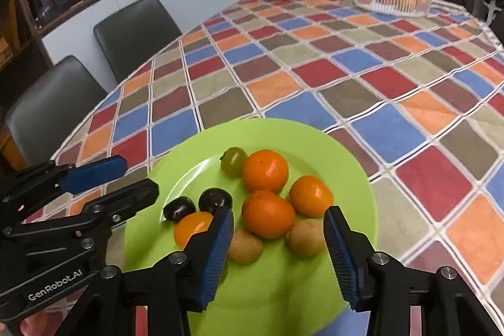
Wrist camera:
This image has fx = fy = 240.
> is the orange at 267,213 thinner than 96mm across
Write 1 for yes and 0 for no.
1
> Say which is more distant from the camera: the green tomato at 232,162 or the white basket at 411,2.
the white basket
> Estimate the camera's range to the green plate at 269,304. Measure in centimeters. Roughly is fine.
14cm
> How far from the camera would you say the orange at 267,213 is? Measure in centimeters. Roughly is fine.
16cm
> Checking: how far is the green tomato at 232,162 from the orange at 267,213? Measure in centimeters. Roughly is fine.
8cm
